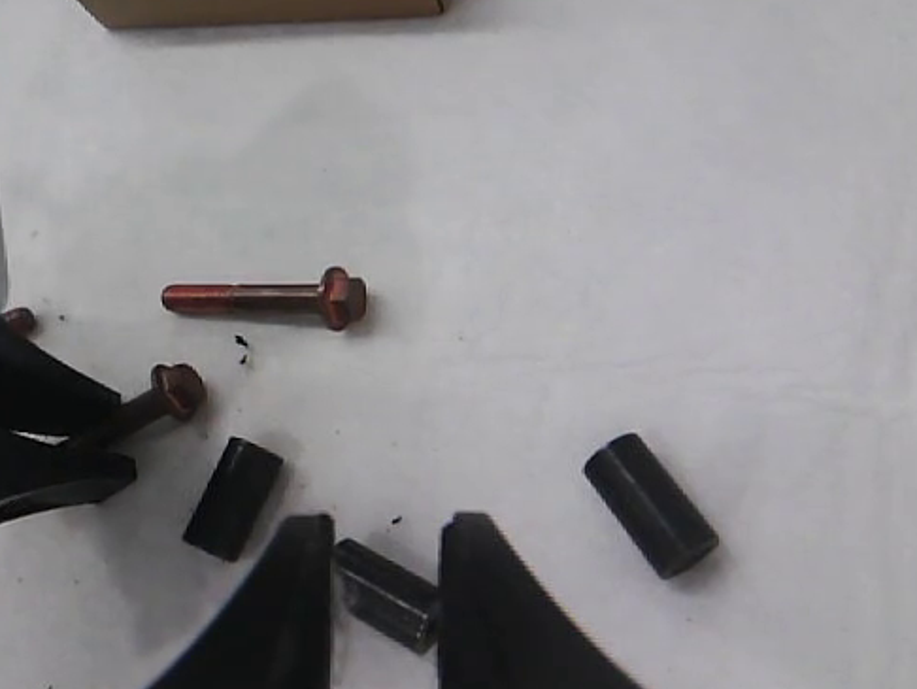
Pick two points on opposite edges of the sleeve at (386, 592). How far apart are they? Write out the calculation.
Real span ~ 1.7 cm
Edges: (368, 625), (401, 566)
Apparent span = sqrt((401 - 368)**2 + (625 - 566)**2) = 68 px
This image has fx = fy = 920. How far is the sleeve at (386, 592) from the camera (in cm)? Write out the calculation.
Distance = focal length * real span / apparent span = 920 * 1.7 / 68 = 23.0 cm
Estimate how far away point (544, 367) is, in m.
0.266
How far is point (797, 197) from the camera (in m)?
0.261
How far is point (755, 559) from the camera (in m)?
0.231
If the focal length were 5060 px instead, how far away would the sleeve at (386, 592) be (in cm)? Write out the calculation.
Distance = focal length * real span / apparent span = 5060 * 1.7 / 68 = 126.5 cm
